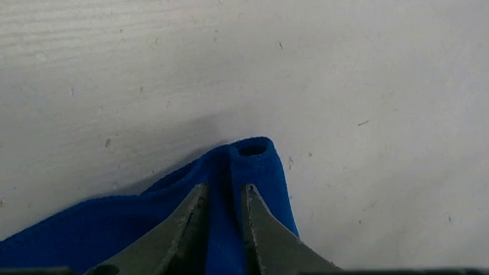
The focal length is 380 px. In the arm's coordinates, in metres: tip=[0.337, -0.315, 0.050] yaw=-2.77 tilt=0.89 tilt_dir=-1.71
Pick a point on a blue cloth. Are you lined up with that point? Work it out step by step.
Blue cloth: pixel (87, 233)
Where the gripper would land, going straight down: (190, 172)
Offset right in the image ~ -0.047 m
Offset up in the image ~ -0.020 m
Image right, in the arm's axes = (cos(yaw), sin(yaw)) = (cos(-2.77), sin(-2.77)) = (-0.932, -0.363)
Image up, in the arm's axes = (-sin(yaw), cos(yaw)) = (0.363, -0.932)
Move = offset right * image right + offset up * image up = -0.047 * (-0.932, -0.363) + (-0.020) * (0.363, -0.932) = (0.037, 0.036) m
New position = tip + move = (0.337, -0.315) + (0.037, 0.036) = (0.374, -0.279) m
Distance to move = sqrt(0.037**2 + 0.036**2) = 0.052 m
Lined up (within 0.02 m)? 0.052 >= 0.02, so no
